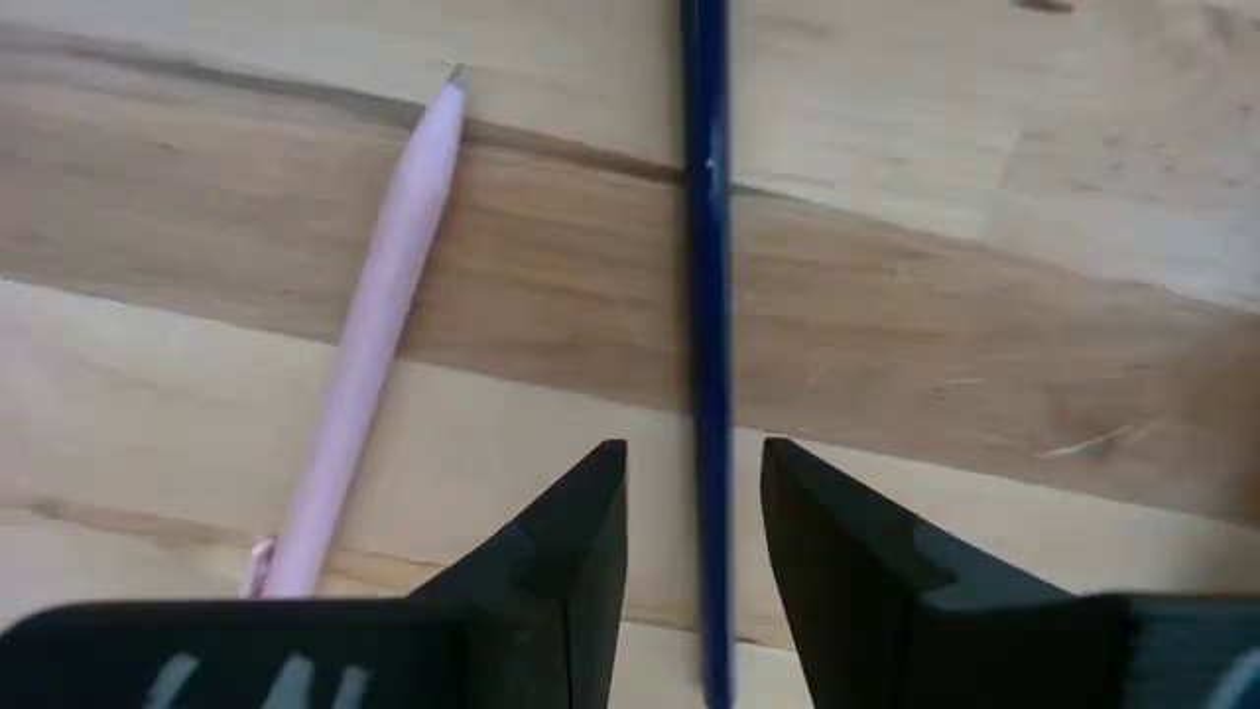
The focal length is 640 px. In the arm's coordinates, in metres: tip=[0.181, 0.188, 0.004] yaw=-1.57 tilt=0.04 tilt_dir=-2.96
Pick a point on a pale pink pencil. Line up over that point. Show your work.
Pale pink pencil: at (365, 355)
Spot straight below the gripper: (696, 421)
Gap right in the image ≈ -0.061 m
Gap up in the image ≈ 0.014 m
Image right, in the arm's axes = (cos(yaw), sin(yaw)) = (cos(-1.57), sin(-1.57)) = (0.001, -1.000)
Image up, in the arm's axes = (-sin(yaw), cos(yaw)) = (1.000, 0.001)
Move = gap right · image right + gap up · image up = -0.061 · (0.001, -1.000) + 0.014 · (1.000, 0.001) = (0.014, 0.061) m
Target = tip + move = (0.181, 0.188) + (0.014, 0.061) = (0.195, 0.249) m
Length of the move = √(0.014² + 0.061²) = 0.063 m
Lined up already (within 0.02 m)? 0.063 ≥ 0.02, so no
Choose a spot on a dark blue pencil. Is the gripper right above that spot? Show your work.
Dark blue pencil: at (705, 296)
Spot straight below the gripper: (696, 421)
Gap right in the image ≈ 0.000 m
Gap up in the image ≈ 0.025 m
Image right, in the arm's axes = (cos(yaw), sin(yaw)) = (cos(-1.57), sin(-1.57)) = (0.001, -1.000)
Image up, in the arm's axes = (-sin(yaw), cos(yaw)) = (1.000, 0.001)
Move = gap right · image right + gap up · image up = 0.000 · (0.001, -1.000) + 0.025 · (1.000, 0.001) = (0.025, 0.000) m
Target = tip + move = (0.181, 0.188) + (0.025, 0.000) = (0.206, 0.188) m
Length of the move = √(0.025² + 0.000²) = 0.025 m
Lined up (within 0.02 m)? 0.025 ≥ 0.02, so no
